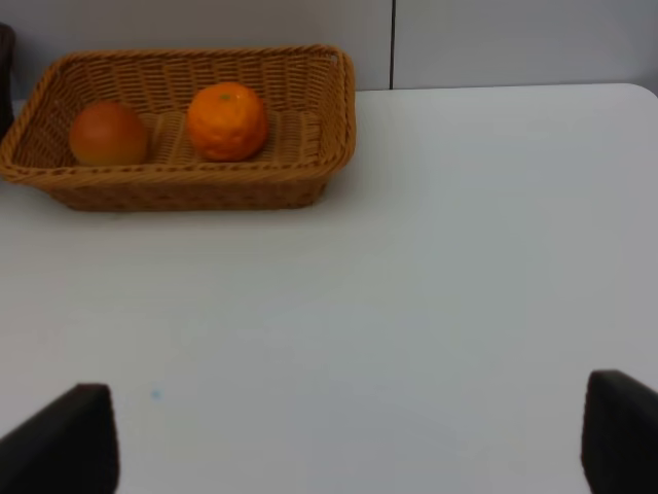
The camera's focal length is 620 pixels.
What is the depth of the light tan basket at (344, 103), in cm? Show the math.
Actual size ≈ 28.9 cm
Opposite edges: (7, 135), (354, 125)
Size in the image = √((354 - 7)² + (135 - 125)²) = 347 px
Depth = focal length × actual size / size in the image = 620 × 28.9 / 347 = 51.6 cm
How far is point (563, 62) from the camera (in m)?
0.651
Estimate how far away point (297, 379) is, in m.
0.432
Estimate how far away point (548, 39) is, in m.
0.632
